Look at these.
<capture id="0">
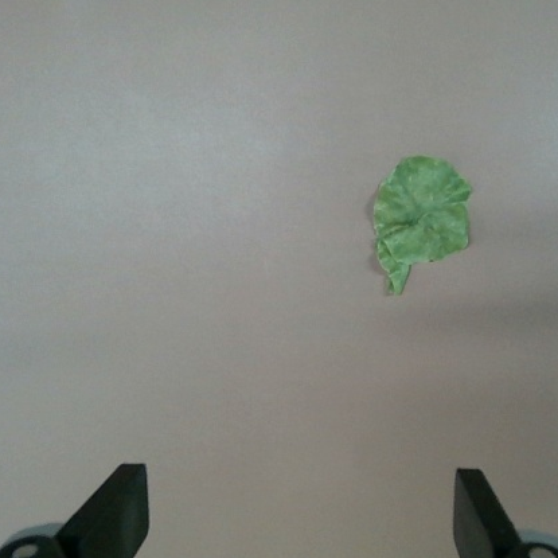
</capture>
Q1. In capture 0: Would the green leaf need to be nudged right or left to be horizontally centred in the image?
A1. left

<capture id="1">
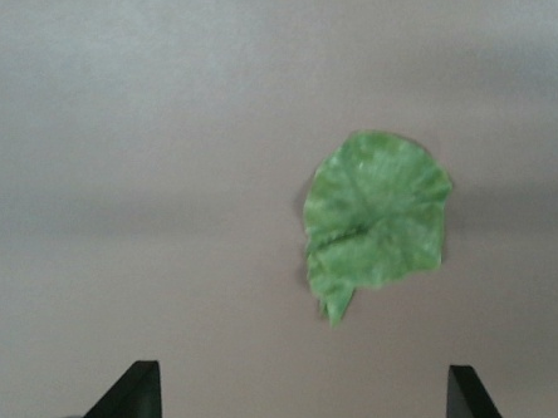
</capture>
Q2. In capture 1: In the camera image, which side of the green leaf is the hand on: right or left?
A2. left

